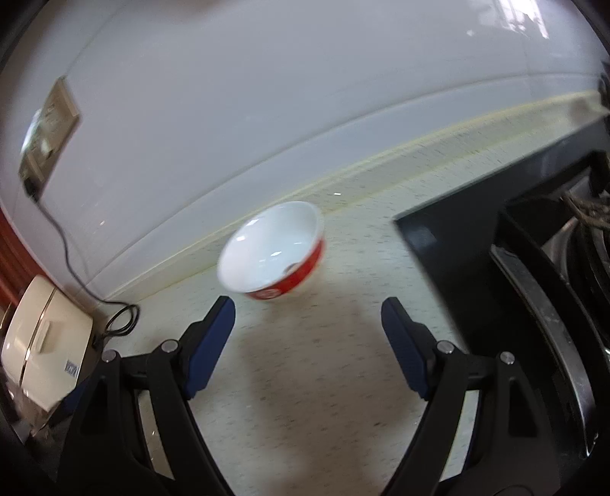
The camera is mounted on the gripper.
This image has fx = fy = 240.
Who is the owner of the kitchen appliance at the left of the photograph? Cannot be determined from the photograph.
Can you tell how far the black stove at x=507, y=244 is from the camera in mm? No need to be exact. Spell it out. One hundred thirty-three millimetres.
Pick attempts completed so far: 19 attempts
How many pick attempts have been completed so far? A total of 19 pick attempts have been completed so far.
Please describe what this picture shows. The picture shows a two-fingered gripper over a pale speckled kitchen counter, with a red and white bowl near a tiled wall, a black stove on the right, and a cream-coloured appliance and a wall socket on the left.
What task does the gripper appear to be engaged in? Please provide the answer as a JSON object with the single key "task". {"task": "apparently approaching a bowl on the counter, possibly to pick it up"}
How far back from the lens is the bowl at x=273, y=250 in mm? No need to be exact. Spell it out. Two hundred fifty-seven millimetres.
